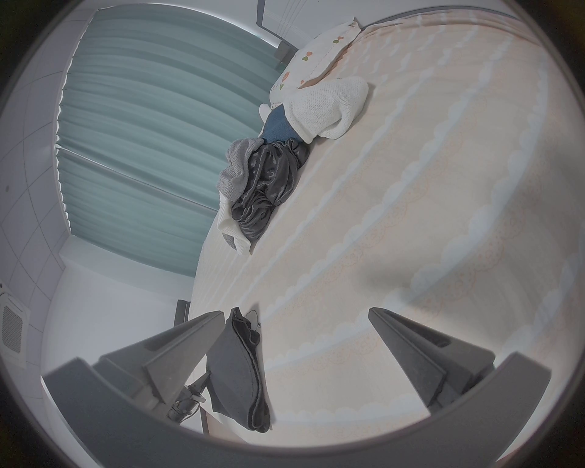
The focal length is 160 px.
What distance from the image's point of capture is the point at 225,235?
0.368m

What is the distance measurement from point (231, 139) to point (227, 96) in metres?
0.392

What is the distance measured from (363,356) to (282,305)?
0.133 metres

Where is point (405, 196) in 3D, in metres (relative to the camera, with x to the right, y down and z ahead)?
(0.102, -0.034, 0.122)

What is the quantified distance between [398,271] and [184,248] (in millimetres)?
2578

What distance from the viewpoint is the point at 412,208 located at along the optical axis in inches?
4.47

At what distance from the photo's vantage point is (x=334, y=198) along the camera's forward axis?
0.652ft

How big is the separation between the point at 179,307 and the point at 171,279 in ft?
1.659

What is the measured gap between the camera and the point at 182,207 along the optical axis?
5.325 ft

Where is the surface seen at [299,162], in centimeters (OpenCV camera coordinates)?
(1.4, -14.1, 29.6)

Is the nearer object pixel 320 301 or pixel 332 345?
pixel 332 345

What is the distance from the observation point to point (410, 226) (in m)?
0.112

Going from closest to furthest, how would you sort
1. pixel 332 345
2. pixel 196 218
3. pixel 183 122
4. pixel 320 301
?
pixel 332 345 → pixel 320 301 → pixel 183 122 → pixel 196 218

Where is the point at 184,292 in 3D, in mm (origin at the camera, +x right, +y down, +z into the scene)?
(-1860, 1011, 2313)

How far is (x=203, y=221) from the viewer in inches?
72.05

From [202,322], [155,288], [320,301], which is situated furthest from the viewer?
[155,288]

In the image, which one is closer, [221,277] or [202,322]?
[202,322]

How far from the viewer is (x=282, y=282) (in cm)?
23.3

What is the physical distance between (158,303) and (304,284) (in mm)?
3298

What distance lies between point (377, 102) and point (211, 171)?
1.639 meters

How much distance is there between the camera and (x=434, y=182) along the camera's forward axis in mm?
101

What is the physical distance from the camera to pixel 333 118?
0.208 metres

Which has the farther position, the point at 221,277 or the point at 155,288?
the point at 155,288
